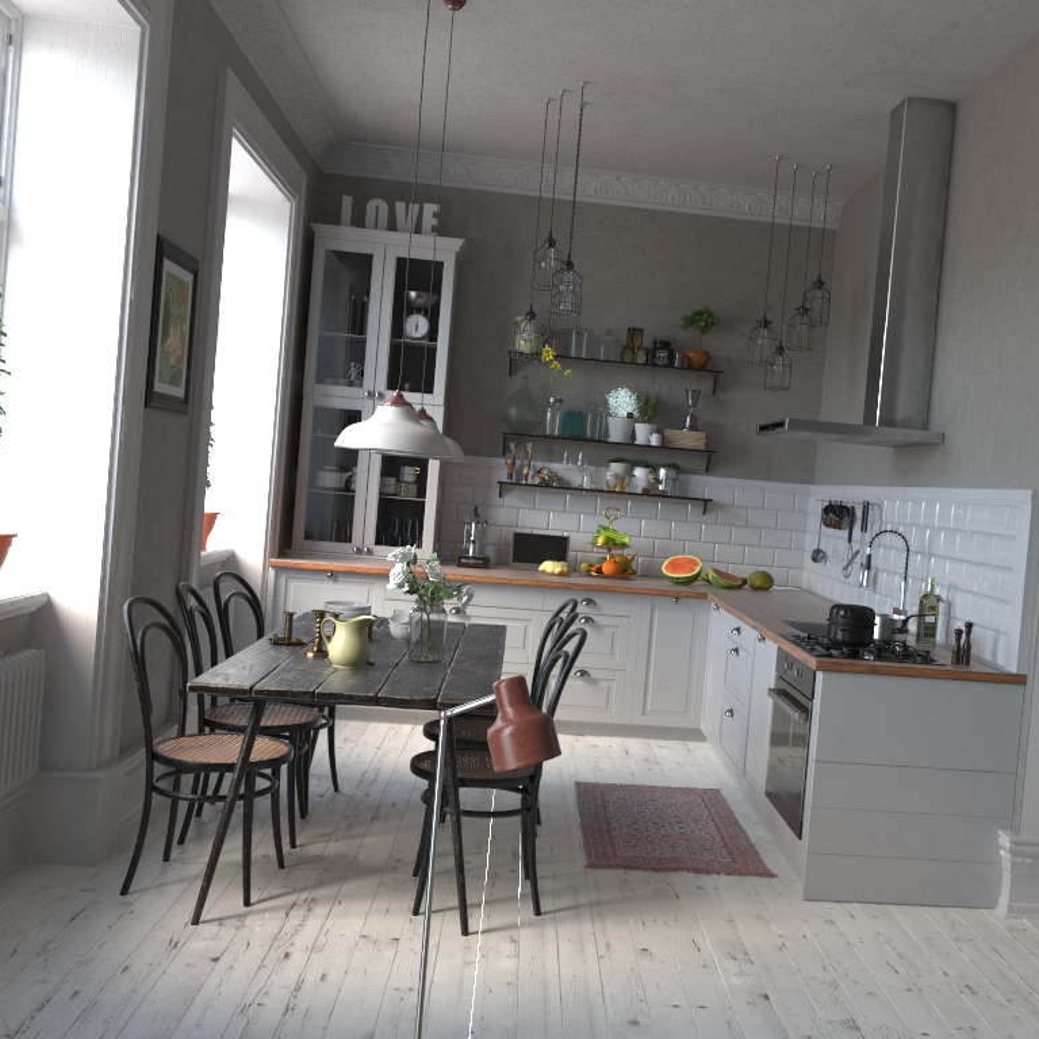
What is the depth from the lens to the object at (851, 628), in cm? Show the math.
Edges: (827, 624), (875, 624)
Real size across the view ≈ 17.7 cm
Size in pixels = 875 - 827 = 48 px
Focal length ≈ 1200 px
Depth = focal length · real size / size in pixels = 1200 · 17.7 / 48 = 442.5 cm
